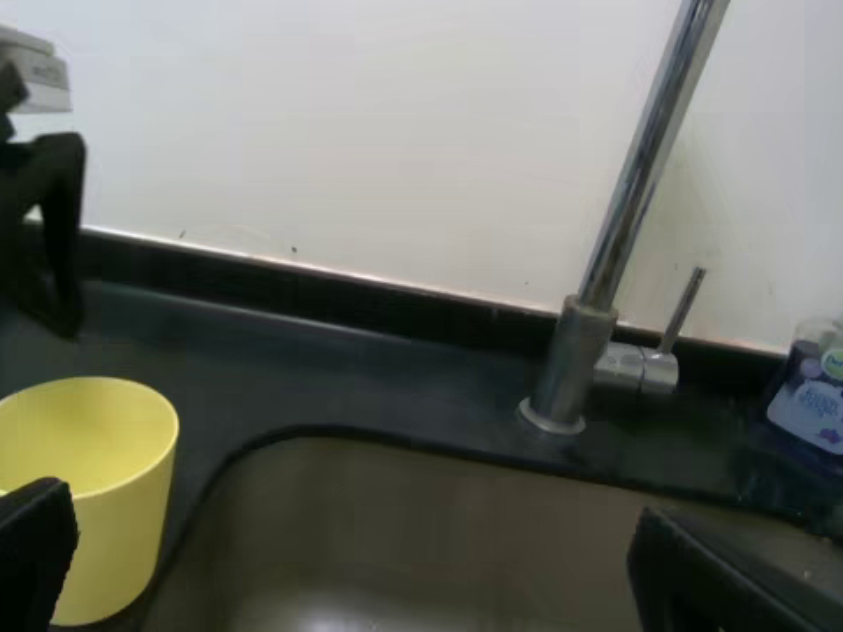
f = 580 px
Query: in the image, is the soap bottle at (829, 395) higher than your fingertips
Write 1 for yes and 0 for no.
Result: 1
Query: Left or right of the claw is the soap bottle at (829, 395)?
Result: Right
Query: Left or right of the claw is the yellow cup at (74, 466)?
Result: Left
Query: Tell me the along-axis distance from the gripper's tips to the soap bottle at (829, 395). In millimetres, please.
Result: Approx. 259 millimetres
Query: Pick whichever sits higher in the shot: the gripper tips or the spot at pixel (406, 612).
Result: The gripper tips
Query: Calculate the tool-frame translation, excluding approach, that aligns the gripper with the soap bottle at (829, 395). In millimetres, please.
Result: Right 325 millimetres and down 156 millimetres
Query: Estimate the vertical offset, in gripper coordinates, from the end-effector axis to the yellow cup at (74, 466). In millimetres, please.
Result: Down 107 millimetres
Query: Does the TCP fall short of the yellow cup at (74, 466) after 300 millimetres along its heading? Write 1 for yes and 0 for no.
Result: 0
